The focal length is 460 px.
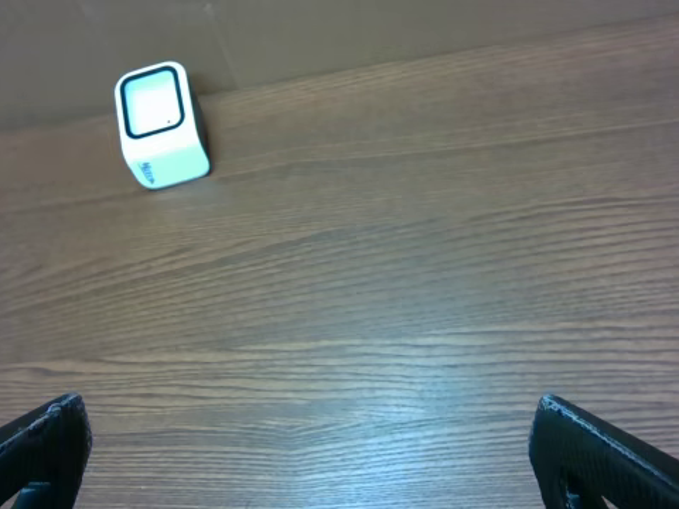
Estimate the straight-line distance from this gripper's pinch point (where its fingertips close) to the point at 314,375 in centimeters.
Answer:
31.8

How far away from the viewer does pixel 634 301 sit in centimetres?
40.2

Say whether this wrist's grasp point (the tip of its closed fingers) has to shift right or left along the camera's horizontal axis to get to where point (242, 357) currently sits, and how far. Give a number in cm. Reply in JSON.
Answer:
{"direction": "left", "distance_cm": 8.3}

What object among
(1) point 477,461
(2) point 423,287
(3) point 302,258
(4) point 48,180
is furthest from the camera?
(4) point 48,180

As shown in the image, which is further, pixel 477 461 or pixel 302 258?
pixel 302 258

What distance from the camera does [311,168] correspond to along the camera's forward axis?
0.53 m

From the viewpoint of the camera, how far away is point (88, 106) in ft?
2.13

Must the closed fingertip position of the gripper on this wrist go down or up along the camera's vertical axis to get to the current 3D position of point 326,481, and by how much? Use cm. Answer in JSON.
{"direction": "down", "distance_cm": 14.3}

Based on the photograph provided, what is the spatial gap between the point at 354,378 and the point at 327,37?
422mm

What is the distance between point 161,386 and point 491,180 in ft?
1.27

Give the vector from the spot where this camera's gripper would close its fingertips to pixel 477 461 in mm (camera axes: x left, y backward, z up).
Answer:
(-110, -259, -122)

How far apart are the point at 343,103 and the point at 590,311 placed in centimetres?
36.3

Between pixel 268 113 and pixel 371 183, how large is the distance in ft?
0.61

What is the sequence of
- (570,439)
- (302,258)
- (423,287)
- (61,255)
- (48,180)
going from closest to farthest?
(570,439)
(423,287)
(302,258)
(61,255)
(48,180)

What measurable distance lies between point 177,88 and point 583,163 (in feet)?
1.47

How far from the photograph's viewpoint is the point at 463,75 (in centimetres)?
57.6

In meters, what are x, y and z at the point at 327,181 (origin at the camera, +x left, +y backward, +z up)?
(0.014, -0.517, 0.082)

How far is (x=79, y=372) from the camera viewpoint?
0.43m

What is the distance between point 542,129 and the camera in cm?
51.3

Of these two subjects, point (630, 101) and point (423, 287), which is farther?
point (630, 101)

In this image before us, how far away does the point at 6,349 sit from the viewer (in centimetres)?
46.0

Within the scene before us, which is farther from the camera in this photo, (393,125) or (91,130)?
(91,130)

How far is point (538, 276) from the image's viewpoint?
0.42m

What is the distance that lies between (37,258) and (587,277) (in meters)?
0.59

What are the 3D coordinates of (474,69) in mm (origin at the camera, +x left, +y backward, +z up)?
(-166, -577, 228)

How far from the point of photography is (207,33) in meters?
0.56

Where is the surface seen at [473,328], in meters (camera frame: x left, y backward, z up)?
(-0.115, -0.408, -0.064)
